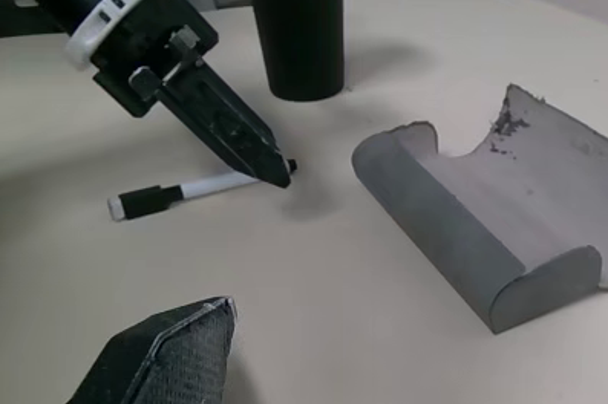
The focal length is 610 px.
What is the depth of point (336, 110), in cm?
41.4
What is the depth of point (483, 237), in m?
0.238
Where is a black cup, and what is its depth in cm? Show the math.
Pixel: (297, 6)
Endpoints: (253, 7), (341, 9)
Span in the image = √((341 - 253)² + (9 - 7)²) = 88 px
Actual span ≈ 5.9 cm
Depth = focal length · actual span / span in the image = 610 · 5.9 / 88 = 40.9 cm
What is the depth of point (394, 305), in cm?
25.9
